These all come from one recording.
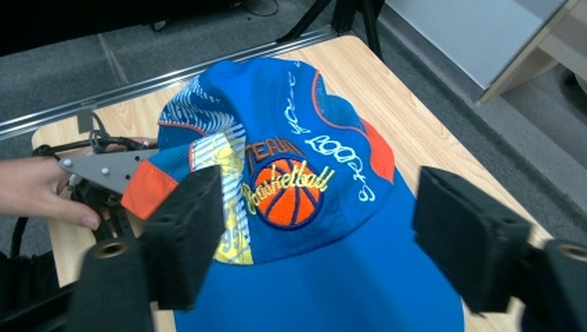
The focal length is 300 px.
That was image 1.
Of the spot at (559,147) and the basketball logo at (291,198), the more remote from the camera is the spot at (559,147).
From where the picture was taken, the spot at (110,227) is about 331 mm away.
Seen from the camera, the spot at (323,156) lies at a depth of 148 mm.
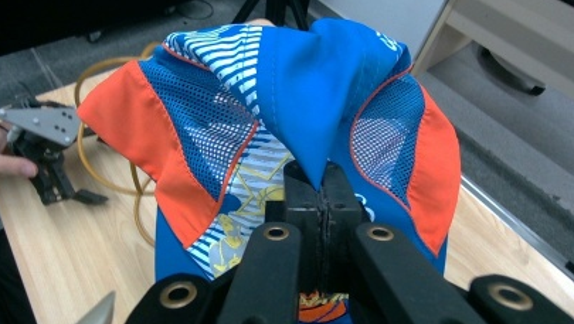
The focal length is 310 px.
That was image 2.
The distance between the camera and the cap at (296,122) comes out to 97 mm.
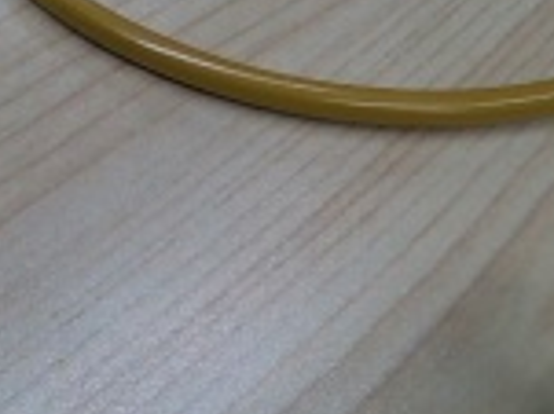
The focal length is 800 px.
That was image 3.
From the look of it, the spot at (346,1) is 141 mm from the camera.
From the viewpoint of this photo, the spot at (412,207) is 124 mm away.
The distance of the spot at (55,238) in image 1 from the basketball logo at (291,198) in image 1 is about 384 mm.
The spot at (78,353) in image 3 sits 103 mm from the camera.
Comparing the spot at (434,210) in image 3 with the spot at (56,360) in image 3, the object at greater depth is the spot at (434,210) in image 3.
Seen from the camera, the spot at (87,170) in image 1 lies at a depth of 264 mm.
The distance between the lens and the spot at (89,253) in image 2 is 401 mm.
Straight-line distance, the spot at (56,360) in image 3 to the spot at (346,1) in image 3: 78 mm.
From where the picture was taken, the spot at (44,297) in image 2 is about 368 mm away.
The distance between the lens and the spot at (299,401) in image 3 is 106 mm.
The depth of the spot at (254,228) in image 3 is 117 mm.
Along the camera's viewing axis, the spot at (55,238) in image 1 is 372 mm out.
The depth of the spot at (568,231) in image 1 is 1136 mm.
